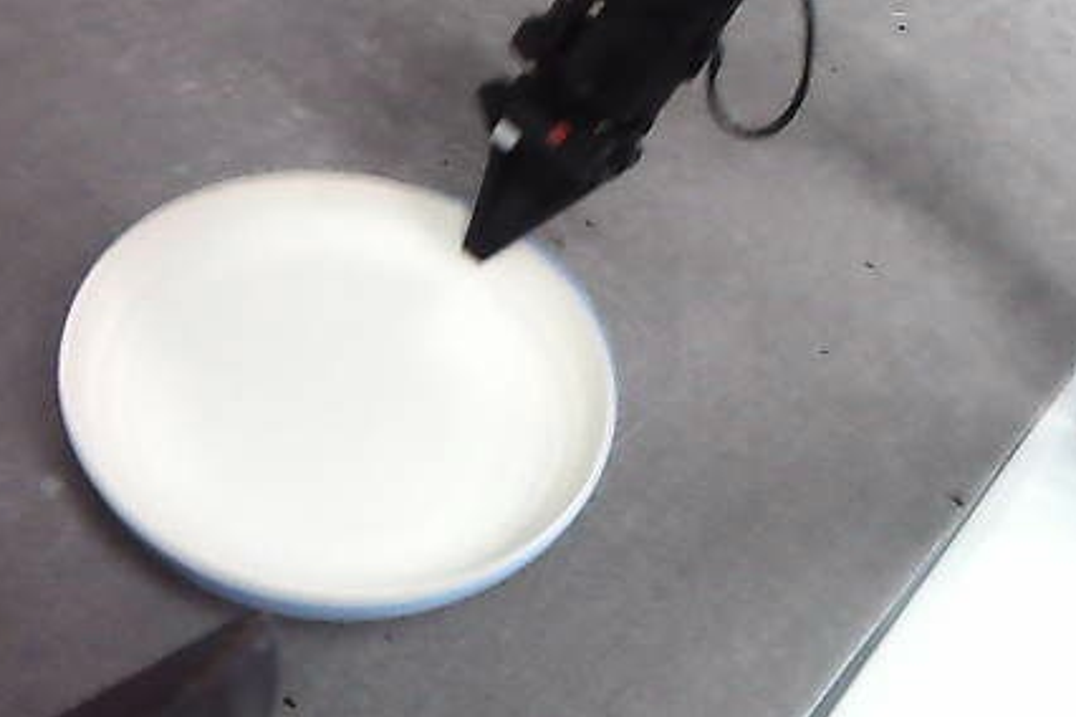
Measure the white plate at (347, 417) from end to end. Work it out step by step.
Actual size ≈ 22.8 cm
Opposite edges: (61, 395), (615, 395)
Size in pixels = 615 - 61 = 554 px
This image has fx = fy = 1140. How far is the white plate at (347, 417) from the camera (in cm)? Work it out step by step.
Depth = focal length · actual size / size in pixels = 1140 · 22.8 / 554 = 46.9 cm
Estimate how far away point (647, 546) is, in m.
0.514
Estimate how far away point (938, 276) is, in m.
0.680
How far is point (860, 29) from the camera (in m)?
0.830
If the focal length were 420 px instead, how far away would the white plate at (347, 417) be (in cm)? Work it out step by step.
Depth = focal length · actual size / size in pixels = 420 · 22.8 / 554 = 17.3 cm
